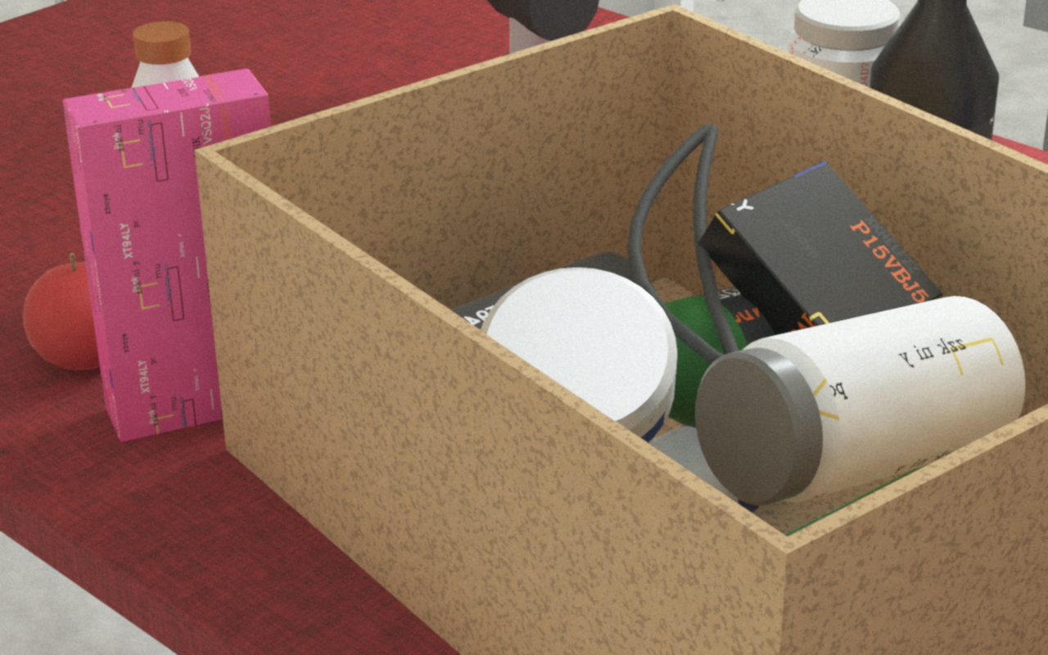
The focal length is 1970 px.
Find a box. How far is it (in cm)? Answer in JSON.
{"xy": [813, 255], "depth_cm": 89.7}
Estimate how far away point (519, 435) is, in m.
0.771
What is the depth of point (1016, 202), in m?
0.920
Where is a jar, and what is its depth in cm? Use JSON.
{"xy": [856, 399], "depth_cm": 76.6}
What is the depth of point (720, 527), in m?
0.681
